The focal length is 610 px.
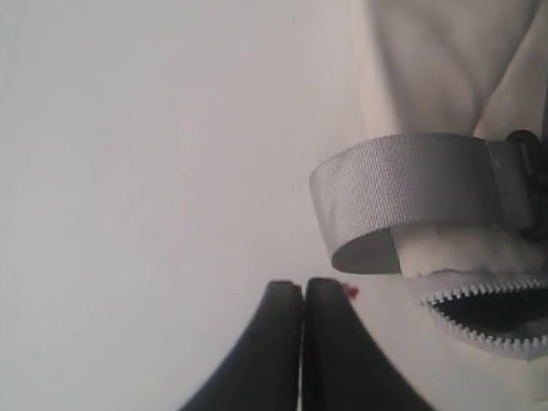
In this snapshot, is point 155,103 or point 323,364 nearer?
point 323,364

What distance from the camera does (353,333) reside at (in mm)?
95

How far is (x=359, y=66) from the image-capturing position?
0.282 meters

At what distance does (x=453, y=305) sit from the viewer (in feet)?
0.845

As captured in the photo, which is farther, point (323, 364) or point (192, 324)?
point (192, 324)

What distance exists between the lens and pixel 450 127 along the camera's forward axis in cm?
27.9

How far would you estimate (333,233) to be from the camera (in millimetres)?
254

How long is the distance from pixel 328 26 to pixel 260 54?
38mm

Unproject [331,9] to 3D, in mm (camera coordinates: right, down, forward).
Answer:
(30, -101, 310)

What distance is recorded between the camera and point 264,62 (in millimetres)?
304

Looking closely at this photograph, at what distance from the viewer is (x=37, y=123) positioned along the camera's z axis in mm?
293

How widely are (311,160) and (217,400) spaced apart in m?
0.228

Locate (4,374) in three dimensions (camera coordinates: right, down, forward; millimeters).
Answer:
(-117, 72, 280)

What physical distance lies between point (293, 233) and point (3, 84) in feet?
0.508

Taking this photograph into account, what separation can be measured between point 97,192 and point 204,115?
0.203 ft

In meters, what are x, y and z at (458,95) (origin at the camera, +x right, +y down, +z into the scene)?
(0.086, -0.051, 0.281)

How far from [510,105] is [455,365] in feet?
0.414

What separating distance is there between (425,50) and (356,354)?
22.0 centimetres

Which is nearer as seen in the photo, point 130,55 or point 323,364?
point 323,364

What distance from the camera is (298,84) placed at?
30.4 centimetres

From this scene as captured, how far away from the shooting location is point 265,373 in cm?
8.4
